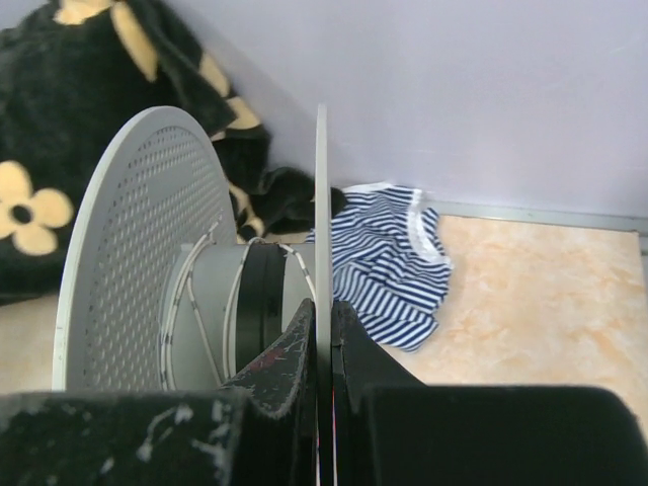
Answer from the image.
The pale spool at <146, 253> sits 15.5 cm from the camera.
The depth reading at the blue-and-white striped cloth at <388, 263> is 55.9 cm.
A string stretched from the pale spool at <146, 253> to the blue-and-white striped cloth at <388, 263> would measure 42.9 cm.
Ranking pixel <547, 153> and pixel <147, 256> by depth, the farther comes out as pixel <547, 153>.
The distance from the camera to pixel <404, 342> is 52.9 cm.
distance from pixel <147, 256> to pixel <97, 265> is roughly 3.0 cm
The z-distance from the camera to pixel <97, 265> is 12.4 cm.
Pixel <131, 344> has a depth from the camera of 14.1 cm.
